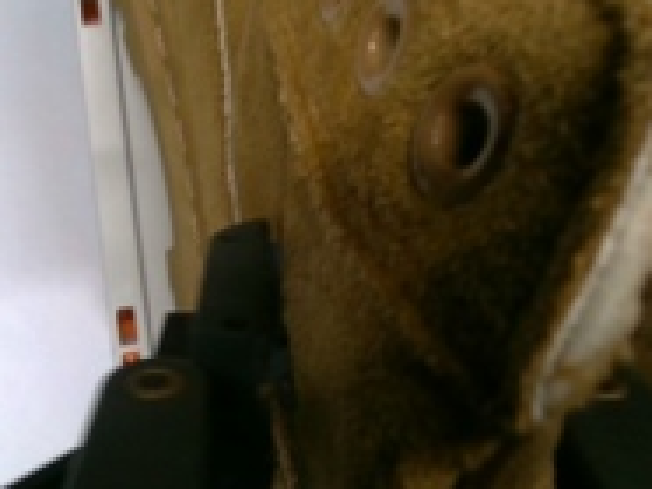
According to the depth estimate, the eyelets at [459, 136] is 0.06 meters from the camera.
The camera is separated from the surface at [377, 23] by 0.07 meters.
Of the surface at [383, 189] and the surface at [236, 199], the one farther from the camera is the surface at [236, 199].
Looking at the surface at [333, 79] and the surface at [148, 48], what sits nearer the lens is the surface at [333, 79].
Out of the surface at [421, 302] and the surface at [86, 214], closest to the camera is the surface at [421, 302].
